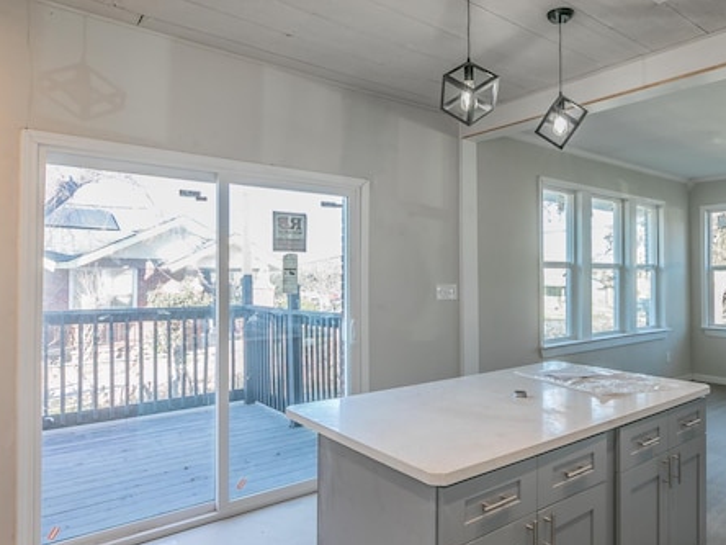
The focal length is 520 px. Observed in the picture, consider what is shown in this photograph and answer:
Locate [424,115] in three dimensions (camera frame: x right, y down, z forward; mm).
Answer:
(455, -1139, 3756)

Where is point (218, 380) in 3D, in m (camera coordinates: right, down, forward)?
(-0.79, 0.60, 3.00)

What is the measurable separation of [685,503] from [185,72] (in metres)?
3.13

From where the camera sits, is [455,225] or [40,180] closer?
[40,180]

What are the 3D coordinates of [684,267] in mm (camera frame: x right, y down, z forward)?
(4019, -61, 6139)

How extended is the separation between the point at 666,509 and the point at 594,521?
47 cm

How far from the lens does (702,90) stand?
3230 millimetres

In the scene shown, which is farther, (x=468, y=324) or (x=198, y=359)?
(x=468, y=324)

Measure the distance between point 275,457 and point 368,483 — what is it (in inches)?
73.6

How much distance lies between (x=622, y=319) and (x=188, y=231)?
4556mm

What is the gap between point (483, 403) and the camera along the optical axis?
6.46ft

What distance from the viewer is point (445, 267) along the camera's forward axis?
12.6 feet

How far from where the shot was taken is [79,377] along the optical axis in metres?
2.74

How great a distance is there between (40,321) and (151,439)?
875 mm

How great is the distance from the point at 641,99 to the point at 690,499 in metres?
2.16

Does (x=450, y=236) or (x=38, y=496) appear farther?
(x=450, y=236)

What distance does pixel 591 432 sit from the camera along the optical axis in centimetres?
165

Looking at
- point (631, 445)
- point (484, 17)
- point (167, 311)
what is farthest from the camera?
point (167, 311)

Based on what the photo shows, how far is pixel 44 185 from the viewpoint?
2557 millimetres

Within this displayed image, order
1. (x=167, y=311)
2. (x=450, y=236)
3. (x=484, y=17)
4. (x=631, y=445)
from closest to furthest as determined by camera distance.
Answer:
(x=631, y=445), (x=484, y=17), (x=167, y=311), (x=450, y=236)

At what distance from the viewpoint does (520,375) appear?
245cm

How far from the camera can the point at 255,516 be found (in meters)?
3.01

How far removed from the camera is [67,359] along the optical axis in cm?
270
